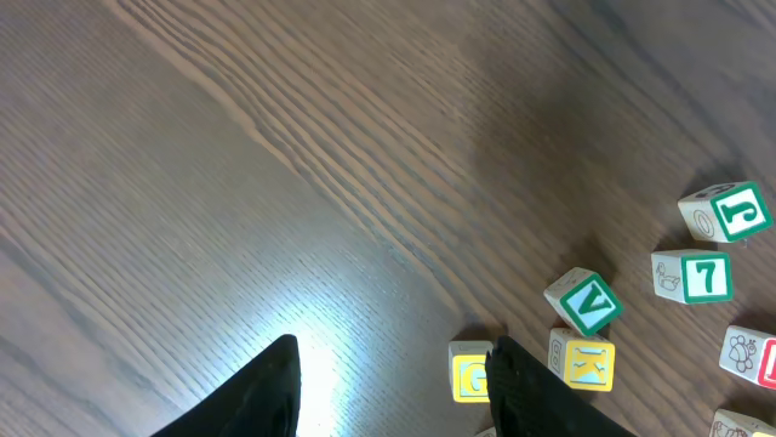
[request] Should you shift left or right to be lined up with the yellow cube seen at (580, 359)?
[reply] right
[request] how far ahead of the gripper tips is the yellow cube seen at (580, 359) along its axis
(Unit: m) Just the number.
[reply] 0.110
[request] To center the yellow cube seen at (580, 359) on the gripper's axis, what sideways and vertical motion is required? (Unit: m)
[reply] 0.119 right and 0.114 down
